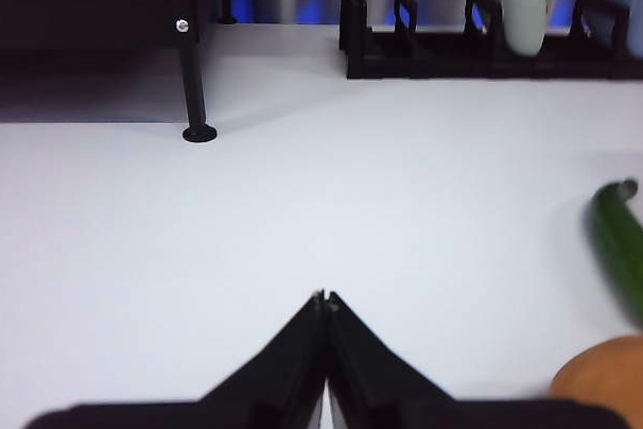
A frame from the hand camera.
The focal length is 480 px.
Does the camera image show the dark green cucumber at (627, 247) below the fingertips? No.
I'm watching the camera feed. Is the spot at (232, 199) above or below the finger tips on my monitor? Above.
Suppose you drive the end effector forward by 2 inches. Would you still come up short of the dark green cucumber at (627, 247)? Yes.
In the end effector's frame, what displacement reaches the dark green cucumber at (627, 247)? Right by 6.7 inches, down by 1.7 inches and forward by 5.3 inches.
